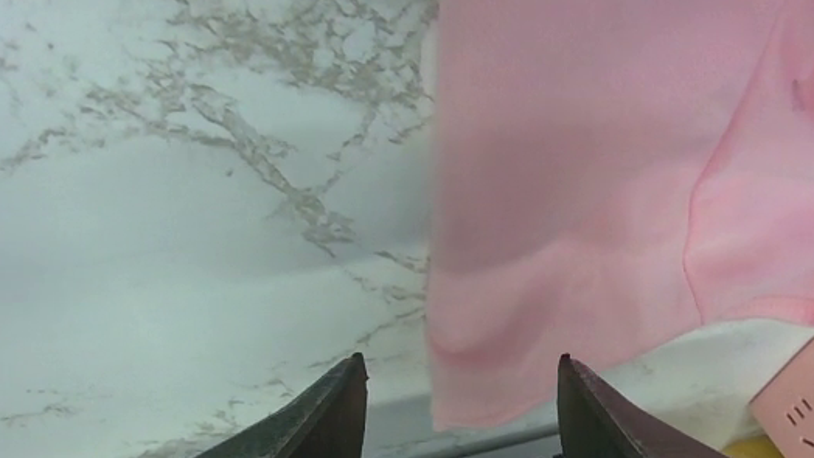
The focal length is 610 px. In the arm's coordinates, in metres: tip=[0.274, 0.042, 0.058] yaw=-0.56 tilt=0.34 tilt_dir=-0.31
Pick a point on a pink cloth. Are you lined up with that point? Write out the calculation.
Pink cloth: pixel (704, 120)
Going straight down, the gripper lands at: (406, 247)
Gap right in the picture: about 0.093 m
Gap up in the picture: about 0.028 m
Picture right, in the arm's axes = (cos(yaw), sin(yaw)) = (cos(-0.56), sin(-0.56)) = (0.847, -0.531)
Picture up, in the arm's axes = (-sin(yaw), cos(yaw)) = (0.531, 0.847)
Move = gap right * picture right + gap up * picture up = 0.093 * (0.847, -0.531) + 0.028 * (0.531, 0.847) = (0.094, -0.026) m
Target = tip + move = (0.274, 0.042) + (0.094, -0.026) = (0.368, 0.016) m
Distance to move = sqrt(0.094^2 + (-0.026)^2) = 0.098 m
Lined up (within 0.02 m)? 0.098 >= 0.02, so no
